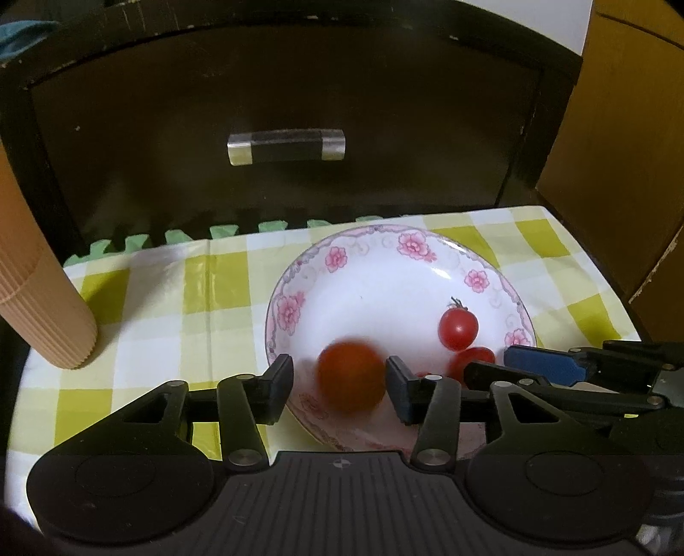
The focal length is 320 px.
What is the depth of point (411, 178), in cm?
27.4
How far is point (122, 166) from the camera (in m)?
0.20
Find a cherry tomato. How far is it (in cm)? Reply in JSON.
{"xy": [459, 327], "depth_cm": 19.9}
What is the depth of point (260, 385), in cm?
10.7
